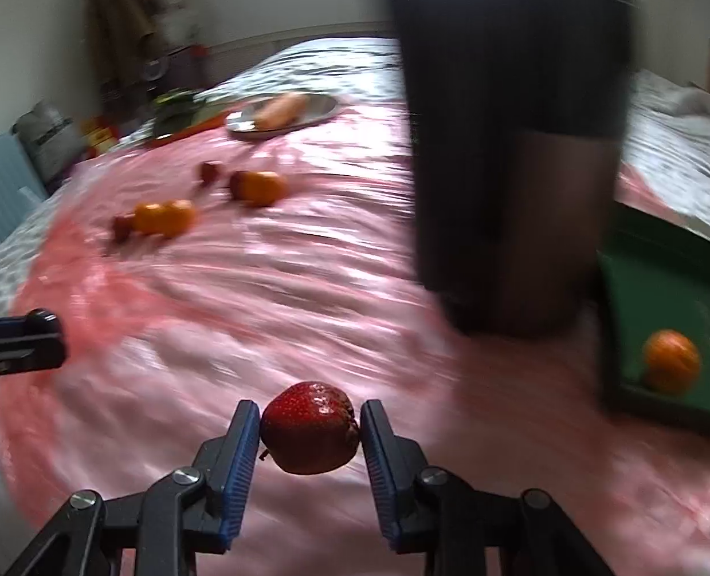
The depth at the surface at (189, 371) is 18.9 cm.
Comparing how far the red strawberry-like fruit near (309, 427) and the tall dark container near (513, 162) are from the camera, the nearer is the red strawberry-like fruit.
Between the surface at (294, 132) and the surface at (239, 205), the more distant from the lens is the surface at (294, 132).
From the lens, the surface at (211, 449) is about 8.4 cm away.
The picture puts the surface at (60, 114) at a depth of 108.2 cm.
